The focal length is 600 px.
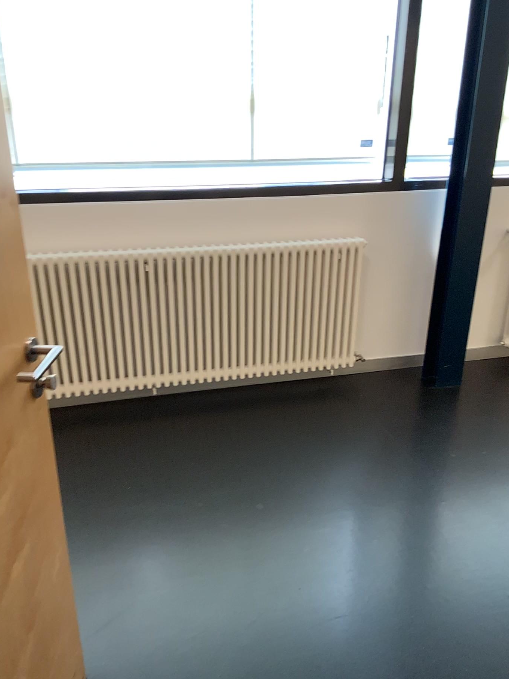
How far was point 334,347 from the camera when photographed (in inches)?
134

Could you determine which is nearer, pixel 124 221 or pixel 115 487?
pixel 115 487

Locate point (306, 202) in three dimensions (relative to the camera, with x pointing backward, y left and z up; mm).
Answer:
(-3111, -271, 716)

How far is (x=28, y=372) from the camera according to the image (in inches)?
50.0

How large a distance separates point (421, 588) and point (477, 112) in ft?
7.11

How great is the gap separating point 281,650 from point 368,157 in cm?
244

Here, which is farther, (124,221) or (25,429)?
(124,221)

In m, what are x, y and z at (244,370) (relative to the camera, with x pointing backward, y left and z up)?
(-3.30, 0.05, -0.17)

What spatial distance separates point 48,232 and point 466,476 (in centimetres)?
222

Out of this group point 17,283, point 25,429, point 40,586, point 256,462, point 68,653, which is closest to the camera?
point 17,283

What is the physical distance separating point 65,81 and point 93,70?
14 cm

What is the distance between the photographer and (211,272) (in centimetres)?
304

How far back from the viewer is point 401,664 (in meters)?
1.75

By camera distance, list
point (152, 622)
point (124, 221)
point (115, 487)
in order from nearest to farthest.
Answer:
point (152, 622)
point (115, 487)
point (124, 221)

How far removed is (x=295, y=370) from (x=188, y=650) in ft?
5.95

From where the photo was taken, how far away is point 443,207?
3.17 meters

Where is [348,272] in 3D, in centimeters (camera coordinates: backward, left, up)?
(-323, -51, 36)

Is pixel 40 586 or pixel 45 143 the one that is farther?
pixel 45 143

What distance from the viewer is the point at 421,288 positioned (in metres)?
3.50

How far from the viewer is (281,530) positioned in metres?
2.29

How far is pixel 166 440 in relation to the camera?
2883 millimetres

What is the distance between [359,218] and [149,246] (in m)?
1.14

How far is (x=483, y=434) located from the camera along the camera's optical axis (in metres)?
2.94
